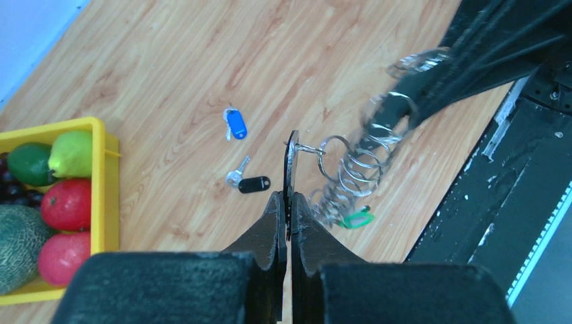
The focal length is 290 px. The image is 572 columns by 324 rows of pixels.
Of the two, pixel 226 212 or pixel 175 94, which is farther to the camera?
pixel 175 94

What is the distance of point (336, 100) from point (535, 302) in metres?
0.37

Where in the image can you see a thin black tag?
[291, 154]

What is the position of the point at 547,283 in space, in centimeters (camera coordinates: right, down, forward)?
(31.8, 14.7, 35.8)

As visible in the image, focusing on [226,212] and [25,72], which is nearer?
[226,212]

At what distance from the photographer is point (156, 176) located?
458mm

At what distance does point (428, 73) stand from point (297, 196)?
0.286 feet

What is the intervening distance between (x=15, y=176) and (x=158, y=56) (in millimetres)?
282

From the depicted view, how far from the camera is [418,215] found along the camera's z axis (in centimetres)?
39.7

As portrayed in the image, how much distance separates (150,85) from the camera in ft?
1.62

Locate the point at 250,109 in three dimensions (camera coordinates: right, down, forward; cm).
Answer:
(-6.4, -8.8, 46.0)

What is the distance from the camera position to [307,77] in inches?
18.04

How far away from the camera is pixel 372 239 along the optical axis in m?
0.40

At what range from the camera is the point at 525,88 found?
408mm

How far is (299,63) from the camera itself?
1.525 feet

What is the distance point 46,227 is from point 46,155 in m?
0.11

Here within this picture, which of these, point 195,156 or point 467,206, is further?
point 195,156

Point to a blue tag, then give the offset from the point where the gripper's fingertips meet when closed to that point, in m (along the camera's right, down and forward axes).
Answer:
[234, 123], offset (-0.087, -0.082, 0.303)

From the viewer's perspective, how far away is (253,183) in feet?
1.41
